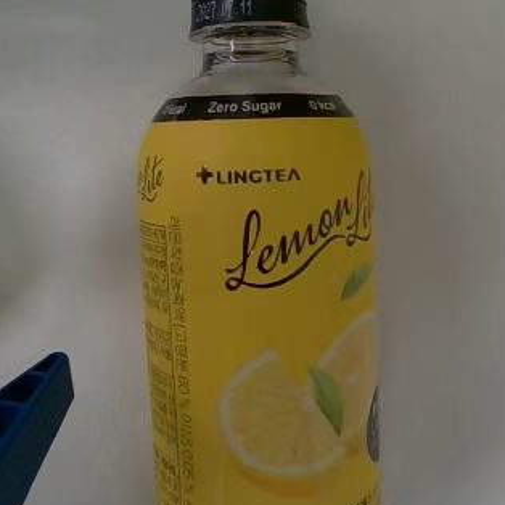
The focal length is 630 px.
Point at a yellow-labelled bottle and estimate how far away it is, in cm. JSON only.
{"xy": [267, 375], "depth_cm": 14.7}
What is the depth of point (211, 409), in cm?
15.0
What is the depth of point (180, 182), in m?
0.147
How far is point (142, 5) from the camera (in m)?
0.197
